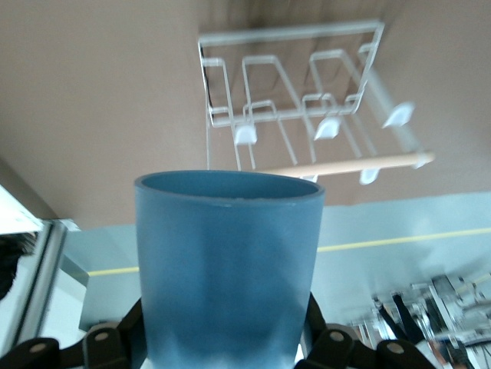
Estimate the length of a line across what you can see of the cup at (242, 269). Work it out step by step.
Physical size ≈ 6.4 cm
Edge pixels: (140, 269), (313, 269)
Size in pixels = 313 - 140 = 173 px
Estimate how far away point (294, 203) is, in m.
0.10
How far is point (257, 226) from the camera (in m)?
0.09
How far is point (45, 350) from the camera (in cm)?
10.1
